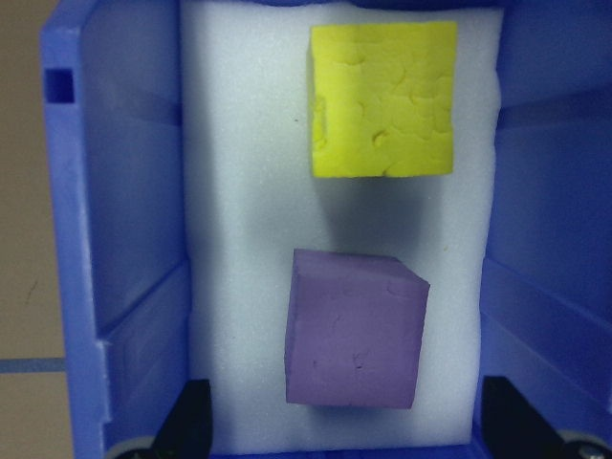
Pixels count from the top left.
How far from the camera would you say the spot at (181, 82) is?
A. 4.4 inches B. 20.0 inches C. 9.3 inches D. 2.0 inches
C. 9.3 inches
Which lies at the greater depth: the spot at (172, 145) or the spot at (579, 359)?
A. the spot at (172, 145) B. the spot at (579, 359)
A. the spot at (172, 145)
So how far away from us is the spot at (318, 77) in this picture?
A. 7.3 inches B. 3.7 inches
A. 7.3 inches
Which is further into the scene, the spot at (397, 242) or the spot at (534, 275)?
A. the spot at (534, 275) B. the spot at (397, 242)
B. the spot at (397, 242)
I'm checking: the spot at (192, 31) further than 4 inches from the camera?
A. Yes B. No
A. Yes
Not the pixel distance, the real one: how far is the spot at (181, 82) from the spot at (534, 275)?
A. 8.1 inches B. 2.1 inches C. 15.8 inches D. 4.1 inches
A. 8.1 inches
